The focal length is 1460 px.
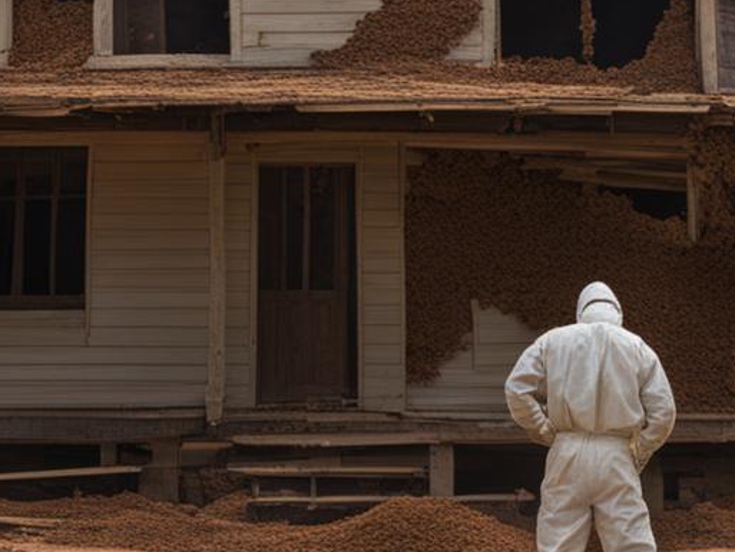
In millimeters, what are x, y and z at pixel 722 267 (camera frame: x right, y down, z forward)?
(3469, -91, 14471)

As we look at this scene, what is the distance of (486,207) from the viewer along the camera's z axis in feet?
46.3

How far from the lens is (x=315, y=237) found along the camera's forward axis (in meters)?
14.4

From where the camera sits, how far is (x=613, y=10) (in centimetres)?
1680

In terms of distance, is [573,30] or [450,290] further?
[573,30]

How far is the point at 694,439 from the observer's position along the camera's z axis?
527 inches

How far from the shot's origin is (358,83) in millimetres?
13834

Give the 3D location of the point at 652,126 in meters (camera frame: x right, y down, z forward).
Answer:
(2.55, -1.34, 13.16)

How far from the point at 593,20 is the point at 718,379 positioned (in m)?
4.46

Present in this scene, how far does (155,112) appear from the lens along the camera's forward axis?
42.2ft

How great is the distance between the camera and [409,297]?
14.1 meters

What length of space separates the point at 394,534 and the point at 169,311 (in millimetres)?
4001

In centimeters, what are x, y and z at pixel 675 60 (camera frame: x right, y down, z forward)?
(330, -231, 1576)

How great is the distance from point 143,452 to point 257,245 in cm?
226

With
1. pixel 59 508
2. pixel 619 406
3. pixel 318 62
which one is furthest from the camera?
pixel 318 62

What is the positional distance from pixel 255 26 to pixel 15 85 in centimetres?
281

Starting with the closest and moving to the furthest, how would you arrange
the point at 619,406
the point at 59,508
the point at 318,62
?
the point at 619,406 < the point at 59,508 < the point at 318,62

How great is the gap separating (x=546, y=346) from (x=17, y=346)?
7710 millimetres

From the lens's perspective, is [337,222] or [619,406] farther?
[337,222]

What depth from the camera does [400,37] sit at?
1528 centimetres

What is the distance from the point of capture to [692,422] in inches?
530

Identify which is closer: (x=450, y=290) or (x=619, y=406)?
(x=619, y=406)

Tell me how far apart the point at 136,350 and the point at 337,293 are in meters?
2.04
